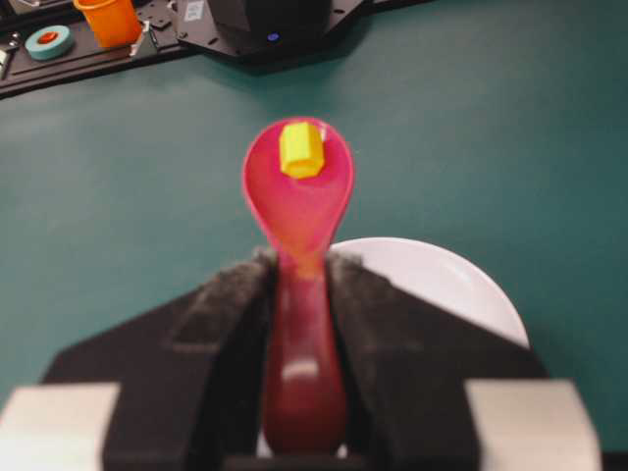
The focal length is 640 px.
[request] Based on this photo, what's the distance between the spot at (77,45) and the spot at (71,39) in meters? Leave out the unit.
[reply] 0.012
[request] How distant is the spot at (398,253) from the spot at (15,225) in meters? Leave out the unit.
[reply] 0.341
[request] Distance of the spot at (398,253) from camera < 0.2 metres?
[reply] No.
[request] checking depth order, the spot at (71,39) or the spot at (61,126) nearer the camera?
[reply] spot at (61,126)
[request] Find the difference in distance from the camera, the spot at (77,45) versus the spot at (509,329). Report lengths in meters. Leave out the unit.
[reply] 0.401
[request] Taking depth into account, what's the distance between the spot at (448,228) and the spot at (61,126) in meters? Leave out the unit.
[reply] 0.393
